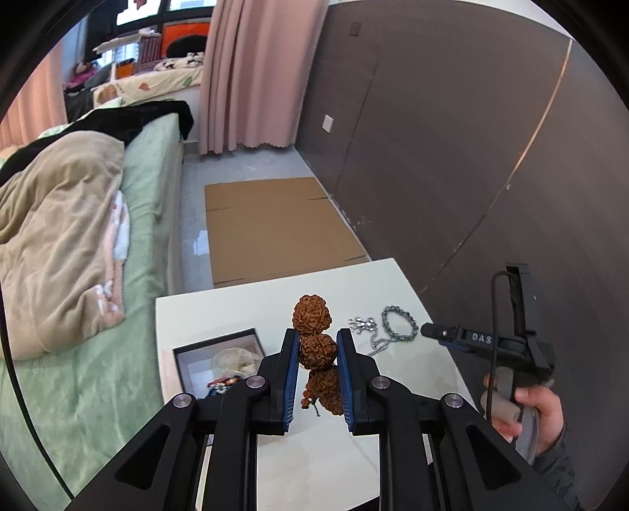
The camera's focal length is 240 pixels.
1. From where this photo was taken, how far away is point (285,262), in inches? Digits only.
38.6
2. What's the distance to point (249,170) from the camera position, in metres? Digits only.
1.364
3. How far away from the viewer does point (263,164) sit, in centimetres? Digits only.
143.5
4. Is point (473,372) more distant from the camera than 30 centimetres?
Yes
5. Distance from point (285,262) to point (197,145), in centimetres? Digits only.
108.5
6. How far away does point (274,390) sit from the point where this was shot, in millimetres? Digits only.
77
